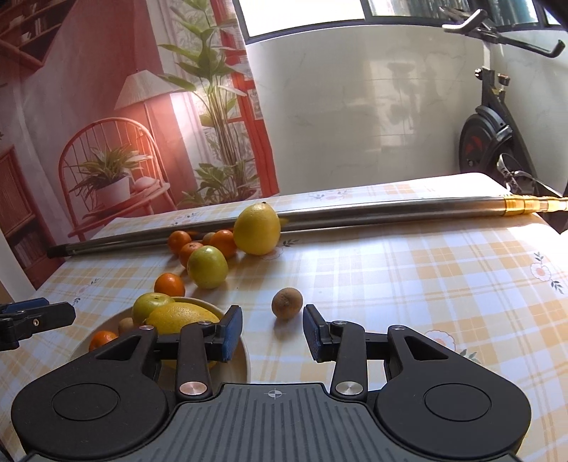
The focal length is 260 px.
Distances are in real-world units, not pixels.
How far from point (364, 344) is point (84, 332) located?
0.339m

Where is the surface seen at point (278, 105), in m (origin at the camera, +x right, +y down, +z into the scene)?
(0.030, -0.725, 1.209)

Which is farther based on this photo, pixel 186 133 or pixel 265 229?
pixel 186 133

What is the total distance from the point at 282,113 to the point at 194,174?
1.877 ft

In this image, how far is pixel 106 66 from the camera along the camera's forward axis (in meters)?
0.650

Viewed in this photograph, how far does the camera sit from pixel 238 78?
96.0 centimetres

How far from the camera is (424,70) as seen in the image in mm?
938

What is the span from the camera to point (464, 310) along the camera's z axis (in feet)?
0.583

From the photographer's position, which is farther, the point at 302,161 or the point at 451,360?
the point at 302,161

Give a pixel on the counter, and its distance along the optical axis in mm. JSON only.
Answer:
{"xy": [408, 284], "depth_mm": 224}

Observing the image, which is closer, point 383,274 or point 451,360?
point 451,360

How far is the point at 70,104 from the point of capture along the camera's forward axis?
0.631 metres

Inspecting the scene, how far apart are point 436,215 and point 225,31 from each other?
1.113 metres

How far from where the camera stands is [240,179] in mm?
1141

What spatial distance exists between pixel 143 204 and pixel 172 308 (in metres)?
0.894

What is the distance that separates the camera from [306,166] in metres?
1.368

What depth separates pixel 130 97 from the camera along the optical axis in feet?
2.479

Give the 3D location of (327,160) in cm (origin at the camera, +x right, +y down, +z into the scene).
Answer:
(28.7, -46.5, 133.5)

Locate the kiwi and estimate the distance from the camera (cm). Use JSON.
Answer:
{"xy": [287, 303], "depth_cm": 22.2}
